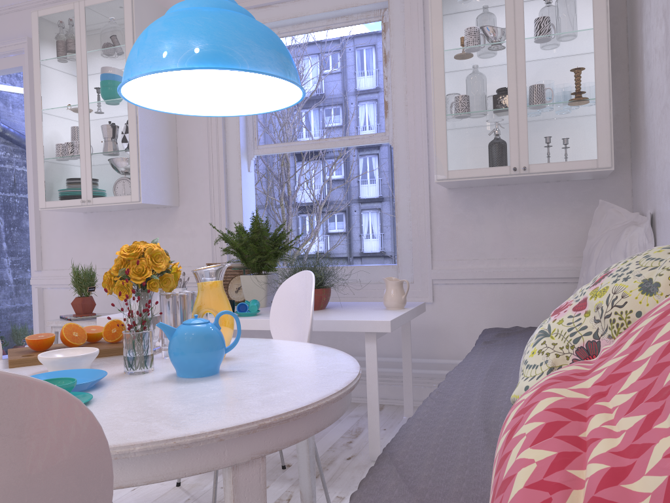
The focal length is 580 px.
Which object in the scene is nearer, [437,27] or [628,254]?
[628,254]

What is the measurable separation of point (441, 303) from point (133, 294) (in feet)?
6.62

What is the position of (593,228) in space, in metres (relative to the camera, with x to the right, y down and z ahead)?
(1.28, -0.11, 2.88)

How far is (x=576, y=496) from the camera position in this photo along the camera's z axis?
0.62 meters

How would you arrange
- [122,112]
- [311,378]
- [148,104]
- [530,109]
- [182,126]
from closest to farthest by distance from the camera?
1. [311,378]
2. [148,104]
3. [530,109]
4. [122,112]
5. [182,126]

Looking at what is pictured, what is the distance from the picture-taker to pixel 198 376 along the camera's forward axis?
1393 millimetres

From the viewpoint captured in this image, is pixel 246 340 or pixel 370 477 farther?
pixel 246 340

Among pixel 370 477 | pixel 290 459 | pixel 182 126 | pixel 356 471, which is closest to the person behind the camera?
pixel 370 477

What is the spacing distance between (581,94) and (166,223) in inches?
105

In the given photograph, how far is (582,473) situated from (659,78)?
6.73 feet

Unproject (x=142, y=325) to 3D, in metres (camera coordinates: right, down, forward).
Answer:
(-0.50, 0.19, 1.52)

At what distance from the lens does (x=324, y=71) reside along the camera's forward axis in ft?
12.1

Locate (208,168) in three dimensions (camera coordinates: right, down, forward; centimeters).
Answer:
(-83, -54, 381)

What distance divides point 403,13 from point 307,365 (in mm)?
2585

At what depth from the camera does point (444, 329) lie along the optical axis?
3.32 m

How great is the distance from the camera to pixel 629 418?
641 mm

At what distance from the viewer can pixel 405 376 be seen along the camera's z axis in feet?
10.1

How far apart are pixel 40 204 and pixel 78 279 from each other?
64 cm

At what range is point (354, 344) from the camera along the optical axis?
3.51 metres

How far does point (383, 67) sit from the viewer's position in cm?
356

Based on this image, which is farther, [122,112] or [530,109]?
[122,112]

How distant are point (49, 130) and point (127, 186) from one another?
2.38ft

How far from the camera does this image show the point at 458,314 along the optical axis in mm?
3293
